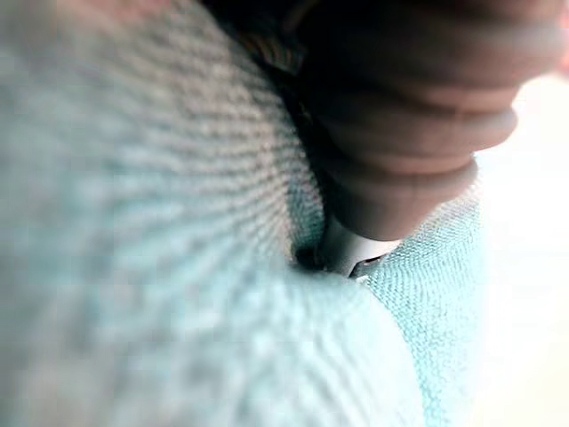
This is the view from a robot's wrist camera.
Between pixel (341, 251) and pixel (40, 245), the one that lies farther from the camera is pixel (341, 251).
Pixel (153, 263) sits 3 centimetres from the camera.
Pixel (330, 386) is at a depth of 4 centimetres.
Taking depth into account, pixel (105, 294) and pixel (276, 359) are 2 centimetres apart.
